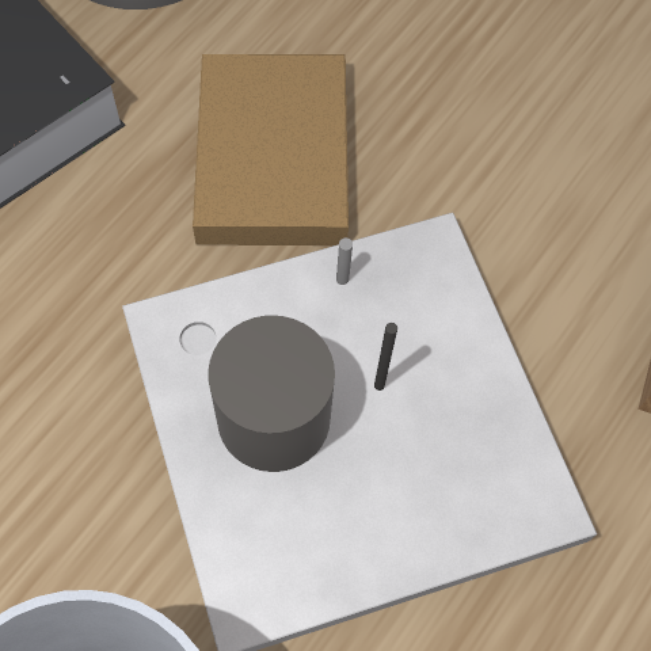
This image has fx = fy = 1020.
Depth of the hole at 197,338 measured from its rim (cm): 0.3 centimetres
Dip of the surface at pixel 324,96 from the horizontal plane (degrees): 0 deg
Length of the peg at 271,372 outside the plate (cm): 5.0 centimetres
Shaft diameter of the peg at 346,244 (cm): 0.6 centimetres
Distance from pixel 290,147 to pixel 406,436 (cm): 14.9 centimetres
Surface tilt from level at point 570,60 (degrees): 0 deg
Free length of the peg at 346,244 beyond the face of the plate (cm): 3.2 centimetres
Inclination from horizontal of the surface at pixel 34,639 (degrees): 83 deg
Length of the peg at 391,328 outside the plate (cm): 5.9 centimetres
